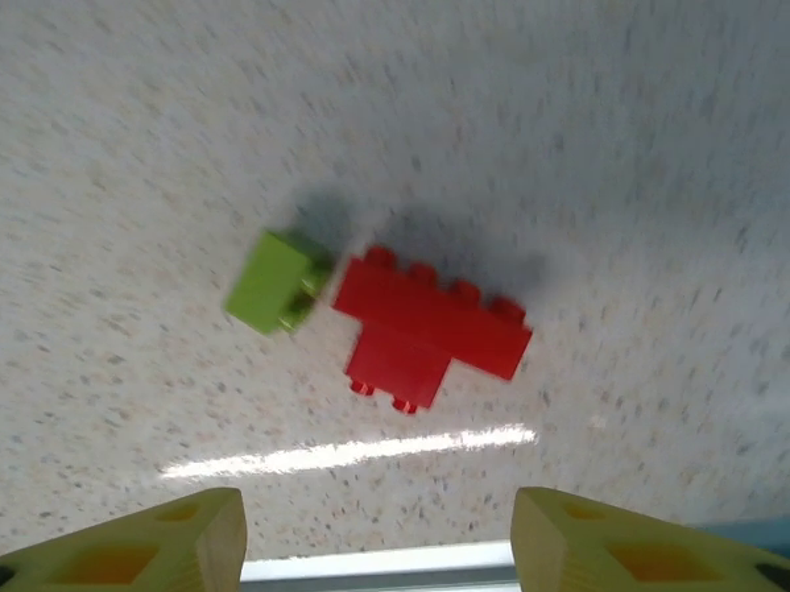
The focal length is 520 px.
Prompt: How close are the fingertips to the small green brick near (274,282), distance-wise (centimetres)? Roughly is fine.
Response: 10 centimetres.

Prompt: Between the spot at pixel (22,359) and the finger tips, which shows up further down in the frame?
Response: The finger tips.

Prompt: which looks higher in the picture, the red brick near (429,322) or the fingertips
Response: The red brick near (429,322).

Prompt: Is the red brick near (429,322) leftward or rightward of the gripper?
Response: Right.

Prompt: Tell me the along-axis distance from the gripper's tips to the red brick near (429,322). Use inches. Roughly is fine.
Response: 3 inches.

